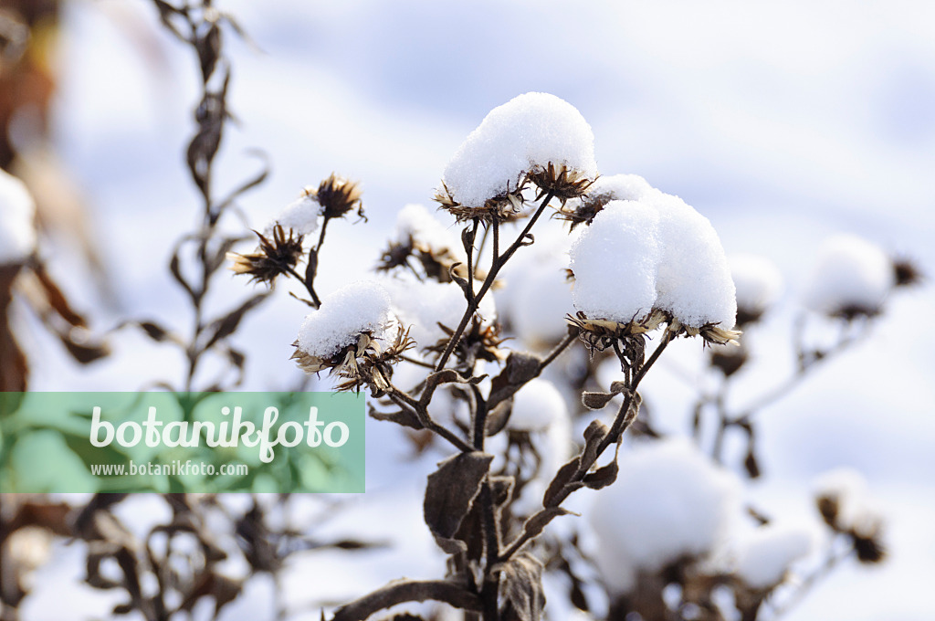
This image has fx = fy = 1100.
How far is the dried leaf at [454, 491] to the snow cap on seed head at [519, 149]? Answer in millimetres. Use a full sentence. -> Measured point to point, the dried leaf at [454, 491] and the snow cap on seed head at [519, 149] are 90 millimetres apart.
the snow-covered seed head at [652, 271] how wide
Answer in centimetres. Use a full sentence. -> A grasp on the snow-covered seed head at [652, 271] requires a jaw opening of about 4.2 centimetres.
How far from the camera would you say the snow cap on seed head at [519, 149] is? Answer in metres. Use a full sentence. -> The range from the camera to the snow cap on seed head at [519, 149] is 0.278 metres.
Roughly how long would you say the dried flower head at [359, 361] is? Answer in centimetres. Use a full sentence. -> Measured along its longest side, the dried flower head at [359, 361] is about 2.9 centimetres.
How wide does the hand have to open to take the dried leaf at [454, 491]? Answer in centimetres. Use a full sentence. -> The dried leaf at [454, 491] measures 1.3 centimetres across.
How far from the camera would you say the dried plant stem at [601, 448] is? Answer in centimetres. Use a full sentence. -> Relative to the camera, the dried plant stem at [601, 448] sits at a depth of 28.2 centimetres.
